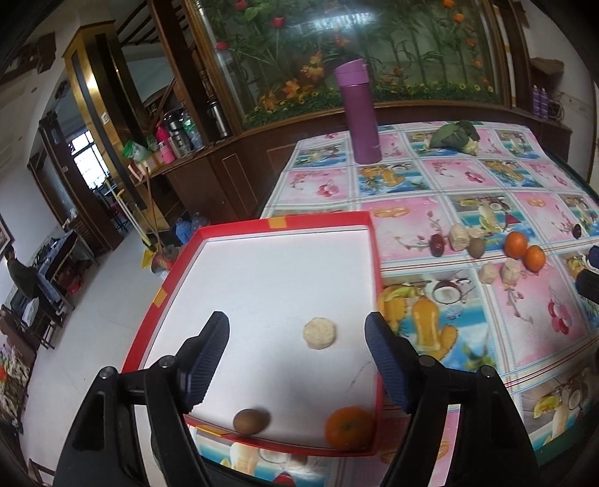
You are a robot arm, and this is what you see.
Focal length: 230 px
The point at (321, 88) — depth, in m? 1.103 metres
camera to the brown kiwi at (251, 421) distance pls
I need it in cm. 14.3 centimetres
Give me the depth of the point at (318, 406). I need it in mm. 158 millimetres
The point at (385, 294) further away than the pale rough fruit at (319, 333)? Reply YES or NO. YES
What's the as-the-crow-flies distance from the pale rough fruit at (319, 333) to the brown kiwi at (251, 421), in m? 0.095 metres
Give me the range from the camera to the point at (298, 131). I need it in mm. 1252 millimetres
